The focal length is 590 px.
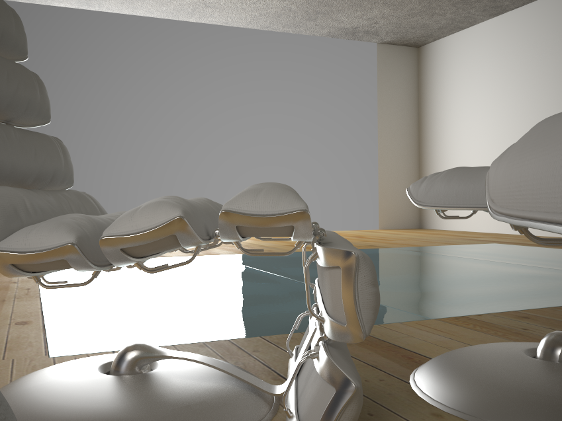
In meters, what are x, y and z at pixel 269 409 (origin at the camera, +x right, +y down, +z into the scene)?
(-0.02, 0.34, 1.02)

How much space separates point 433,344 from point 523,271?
1746 millimetres

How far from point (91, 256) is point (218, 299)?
4.58 feet

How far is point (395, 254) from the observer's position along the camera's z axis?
404 centimetres

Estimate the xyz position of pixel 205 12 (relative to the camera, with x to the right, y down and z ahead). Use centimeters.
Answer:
(-82, -217, 632)

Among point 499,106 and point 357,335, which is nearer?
point 357,335

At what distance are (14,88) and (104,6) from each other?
549 centimetres

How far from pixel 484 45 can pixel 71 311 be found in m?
6.12

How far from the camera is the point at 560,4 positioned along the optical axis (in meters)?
5.81

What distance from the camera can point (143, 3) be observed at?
6022 mm

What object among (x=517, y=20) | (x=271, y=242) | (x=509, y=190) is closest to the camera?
(x=509, y=190)

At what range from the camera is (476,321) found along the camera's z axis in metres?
1.80

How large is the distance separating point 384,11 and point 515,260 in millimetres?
3700

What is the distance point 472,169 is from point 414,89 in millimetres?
7039

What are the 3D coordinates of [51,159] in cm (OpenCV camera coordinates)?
(-47, -10, 118)

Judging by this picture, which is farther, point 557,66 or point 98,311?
point 557,66

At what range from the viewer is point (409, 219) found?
7.87 meters

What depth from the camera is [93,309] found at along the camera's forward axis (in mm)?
2017

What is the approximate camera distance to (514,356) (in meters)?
1.15

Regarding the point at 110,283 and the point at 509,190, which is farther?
the point at 110,283

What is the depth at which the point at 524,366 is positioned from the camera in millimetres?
1093

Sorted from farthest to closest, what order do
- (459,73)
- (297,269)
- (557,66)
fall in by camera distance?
(459,73), (557,66), (297,269)

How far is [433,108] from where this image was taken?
7642 millimetres
